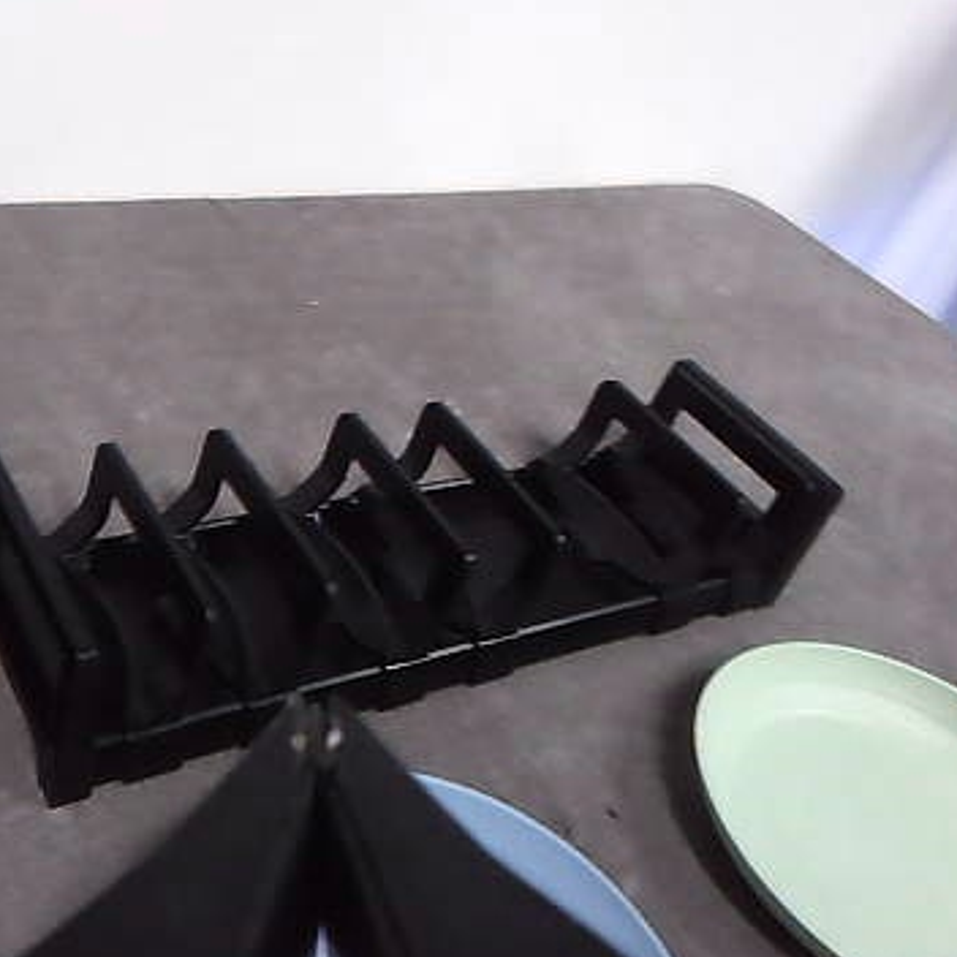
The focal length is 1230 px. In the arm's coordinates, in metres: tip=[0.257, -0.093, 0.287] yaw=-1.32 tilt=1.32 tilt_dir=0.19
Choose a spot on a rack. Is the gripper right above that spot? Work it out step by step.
Rack: pixel (379, 558)
Spot straight below the gripper: below the image
Offset right in the image ≈ 0.084 m
Offset up in the image ≈ 0.340 m
Image right, in the arm's axes = (cos(yaw), sin(yaw)) = (cos(-1.32), sin(-1.32)) = (0.248, -0.969)
Image up, in the arm's axes = (-sin(yaw), cos(yaw)) = (0.969, 0.248)
Move = offset right × image right + offset up × image up = 0.084 × (0.248, -0.969) + 0.340 × (0.969, 0.248) = (0.350, 0.003) m
Goal = tip + move = (0.257, -0.093) + (0.350, 0.003) = (0.607, -0.090) m
Distance to move = √(0.350² + 0.003²) = 0.350 m
Lined up (within 0.02 m)? 0.350 ≥ 0.02, so no
